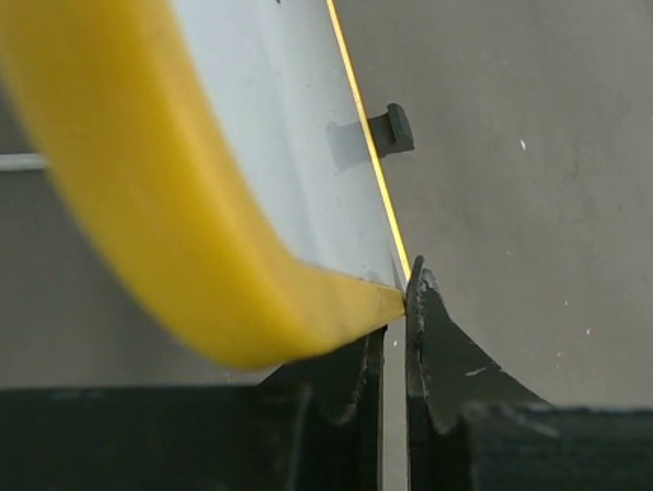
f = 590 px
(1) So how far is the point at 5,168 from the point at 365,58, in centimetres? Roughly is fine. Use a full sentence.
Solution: The point at 5,168 and the point at 365,58 sit about 16 centimetres from each other.
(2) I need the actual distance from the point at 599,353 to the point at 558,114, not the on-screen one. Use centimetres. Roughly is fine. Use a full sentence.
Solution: The distance separating the point at 599,353 and the point at 558,114 is roughly 14 centimetres.
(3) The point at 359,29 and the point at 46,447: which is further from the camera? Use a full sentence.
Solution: Checking the point at 359,29 against the point at 46,447, the farther from the camera turns out to be the point at 359,29.
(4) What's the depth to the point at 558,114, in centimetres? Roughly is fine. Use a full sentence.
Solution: From the lens, the point at 558,114 is about 35 centimetres away.
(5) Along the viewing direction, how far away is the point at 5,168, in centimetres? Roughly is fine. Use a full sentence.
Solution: The point at 5,168 appears at a camera distance of 18 centimetres.
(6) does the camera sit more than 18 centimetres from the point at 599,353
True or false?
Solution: true
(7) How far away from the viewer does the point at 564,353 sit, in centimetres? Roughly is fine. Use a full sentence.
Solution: The point at 564,353 is at a depth of 29 centimetres.
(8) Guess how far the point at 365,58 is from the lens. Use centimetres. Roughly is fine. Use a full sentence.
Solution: Seen from the camera, the point at 365,58 lies at a depth of 27 centimetres.
